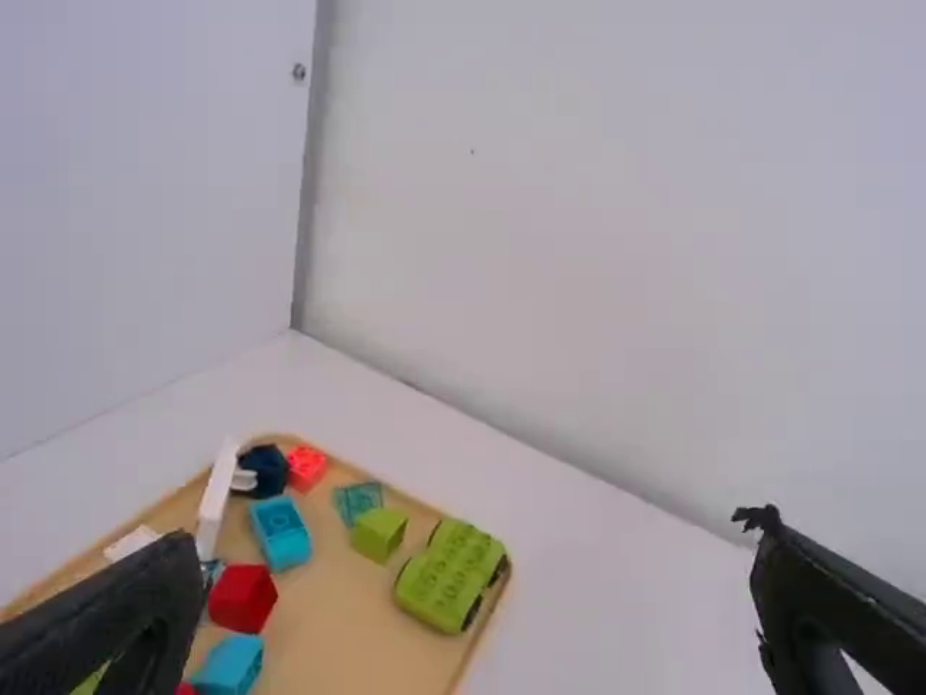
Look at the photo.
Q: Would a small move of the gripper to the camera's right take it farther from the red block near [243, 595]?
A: yes
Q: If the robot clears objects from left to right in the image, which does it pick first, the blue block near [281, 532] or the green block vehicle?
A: the blue block
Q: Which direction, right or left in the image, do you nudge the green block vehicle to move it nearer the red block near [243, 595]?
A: left
